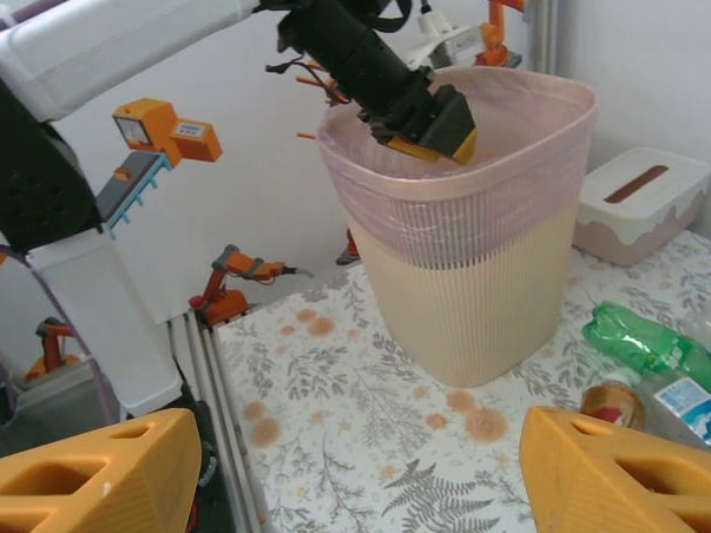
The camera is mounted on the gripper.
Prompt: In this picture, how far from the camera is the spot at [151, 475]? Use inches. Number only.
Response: 2.9

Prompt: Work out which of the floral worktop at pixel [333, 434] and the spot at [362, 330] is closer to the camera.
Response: floral worktop at pixel [333, 434]

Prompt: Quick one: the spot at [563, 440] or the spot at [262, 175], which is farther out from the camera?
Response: spot at [262, 175]

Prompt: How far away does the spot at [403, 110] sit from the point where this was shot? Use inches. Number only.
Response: 15.6

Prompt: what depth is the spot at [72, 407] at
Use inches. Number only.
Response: 27.4

